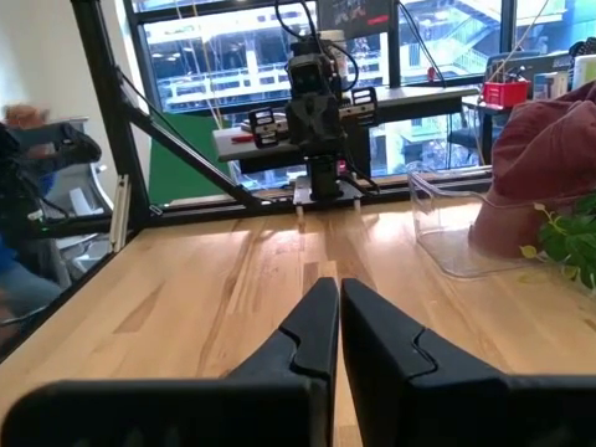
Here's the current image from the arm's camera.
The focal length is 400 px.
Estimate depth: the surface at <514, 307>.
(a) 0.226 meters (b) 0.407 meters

b

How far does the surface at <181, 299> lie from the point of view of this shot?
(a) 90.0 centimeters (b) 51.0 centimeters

b

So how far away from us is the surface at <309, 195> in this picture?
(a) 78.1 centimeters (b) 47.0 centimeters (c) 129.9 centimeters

a

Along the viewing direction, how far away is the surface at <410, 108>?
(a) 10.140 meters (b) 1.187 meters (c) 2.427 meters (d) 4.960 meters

b

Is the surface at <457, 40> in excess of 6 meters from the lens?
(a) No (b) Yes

a

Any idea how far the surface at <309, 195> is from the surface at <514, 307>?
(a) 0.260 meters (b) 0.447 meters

b

